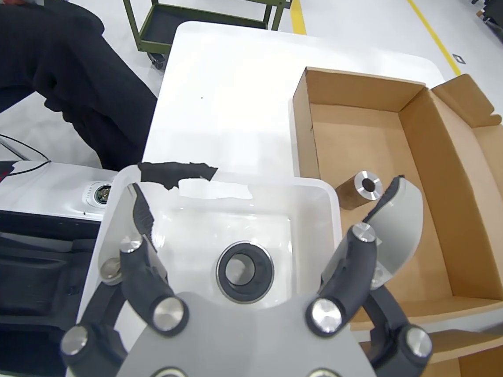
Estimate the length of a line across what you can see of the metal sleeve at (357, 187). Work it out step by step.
Real size ≈ 3.7 cm
Edges: (353, 176), (364, 204)
Apparent size = sqrt((364 - 353)^2 + (204 - 176)^2) = 30 px
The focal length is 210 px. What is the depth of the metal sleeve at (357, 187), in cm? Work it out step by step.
Distance = focal length * real size / apparent size = 210 * 3.7 / 30 = 25.9 cm
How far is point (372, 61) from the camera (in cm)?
43.7
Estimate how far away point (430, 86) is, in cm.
42.7
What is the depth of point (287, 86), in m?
0.377
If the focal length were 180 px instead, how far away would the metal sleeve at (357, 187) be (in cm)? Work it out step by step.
Distance = focal length * real size / apparent size = 180 * 3.7 / 30 = 22.2 cm
